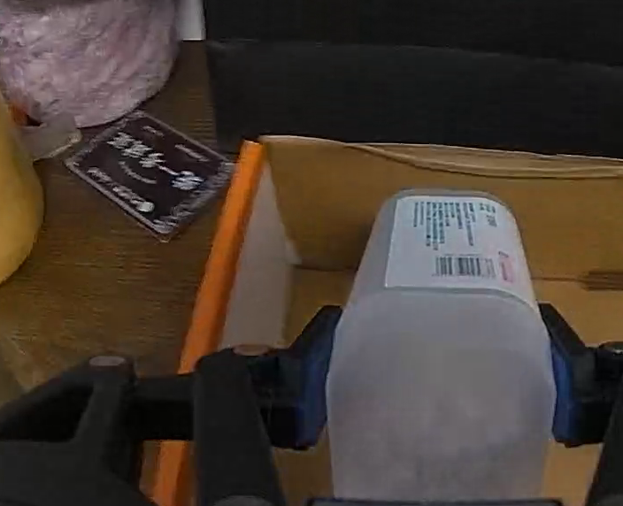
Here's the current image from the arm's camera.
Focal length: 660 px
1. What's nearer the camera in this picture, point 559,190 or the translucent white bottle at 439,342?
Between point 559,190 and the translucent white bottle at 439,342, the one more in the foreground is the translucent white bottle at 439,342.
2. camera to the open cardboard box at 619,182 distance pls
Measured from the camera, the open cardboard box at 619,182 is 0.221 m away.
3. Who's closer to the camera, the desk at 105,272 or point 273,498?
Between the desk at 105,272 and point 273,498, the one that comes first in depth is point 273,498.
4. Between the open cardboard box at 619,182 and the translucent white bottle at 439,342, what's the distance?
The distance of the open cardboard box at 619,182 from the translucent white bottle at 439,342 is about 0.147 m.
